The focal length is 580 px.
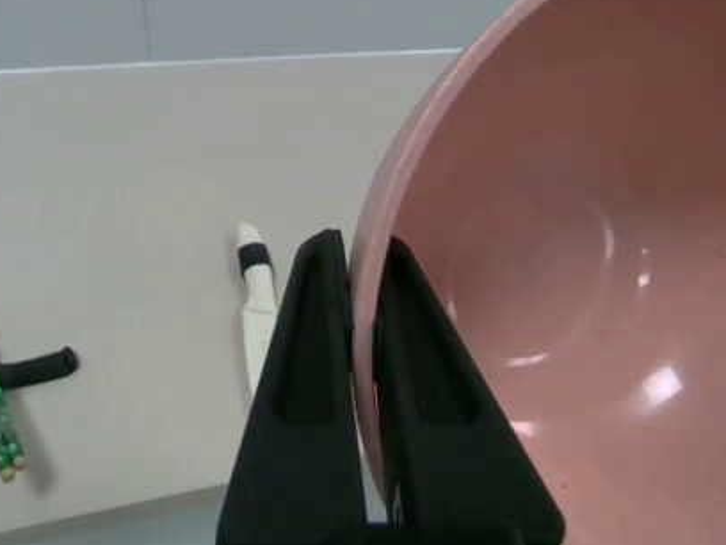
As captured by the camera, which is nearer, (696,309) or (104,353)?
(696,309)

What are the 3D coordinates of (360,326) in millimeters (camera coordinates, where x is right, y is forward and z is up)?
(-1, 97, -9)

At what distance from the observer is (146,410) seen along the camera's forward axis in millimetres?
336

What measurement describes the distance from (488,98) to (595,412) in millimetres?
91

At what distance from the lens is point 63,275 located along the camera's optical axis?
41.3cm

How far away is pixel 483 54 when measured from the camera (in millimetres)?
102

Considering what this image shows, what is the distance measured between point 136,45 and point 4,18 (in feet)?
0.471

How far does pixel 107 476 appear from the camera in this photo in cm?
30.1

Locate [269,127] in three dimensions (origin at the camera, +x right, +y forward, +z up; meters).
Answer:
(-0.104, 0.643, 0.160)

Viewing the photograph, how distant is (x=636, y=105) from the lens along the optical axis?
145mm

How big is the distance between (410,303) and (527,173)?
0.069 m

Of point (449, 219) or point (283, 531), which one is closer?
point (283, 531)

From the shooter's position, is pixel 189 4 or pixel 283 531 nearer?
pixel 283 531

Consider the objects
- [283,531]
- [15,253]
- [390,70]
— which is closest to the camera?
[283,531]

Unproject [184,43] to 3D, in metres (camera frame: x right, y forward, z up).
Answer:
(-0.225, 0.719, 0.286)

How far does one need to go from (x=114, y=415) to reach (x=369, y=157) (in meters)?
0.387

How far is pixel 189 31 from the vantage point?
0.710 m

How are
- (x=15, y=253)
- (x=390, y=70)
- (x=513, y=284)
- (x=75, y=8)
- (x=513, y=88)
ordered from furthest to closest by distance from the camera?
(x=390, y=70)
(x=75, y=8)
(x=15, y=253)
(x=513, y=284)
(x=513, y=88)

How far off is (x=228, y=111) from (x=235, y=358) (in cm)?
37.8

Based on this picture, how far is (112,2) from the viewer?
0.656 metres

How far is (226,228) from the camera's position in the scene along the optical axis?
486 mm

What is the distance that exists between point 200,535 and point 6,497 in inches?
4.75

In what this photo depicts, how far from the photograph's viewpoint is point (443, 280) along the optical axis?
15.7cm
